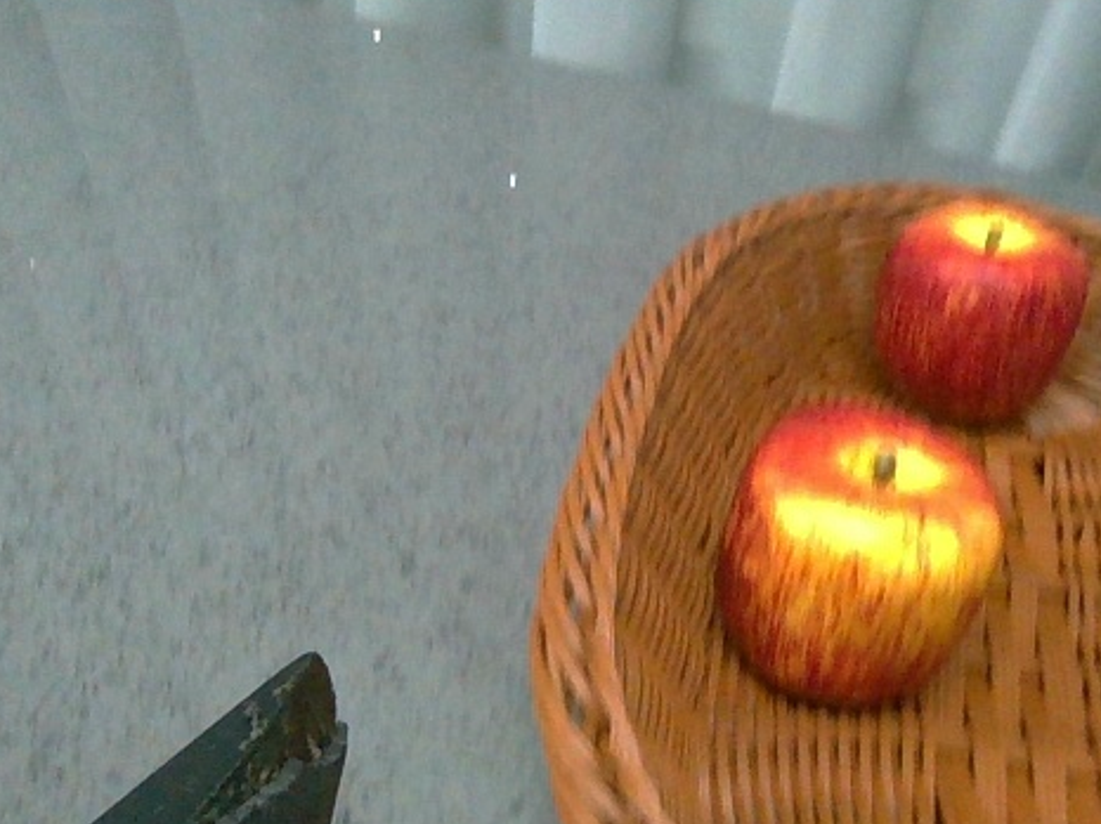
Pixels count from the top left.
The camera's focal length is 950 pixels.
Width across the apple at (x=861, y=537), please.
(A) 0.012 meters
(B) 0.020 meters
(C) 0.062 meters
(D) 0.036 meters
(C)
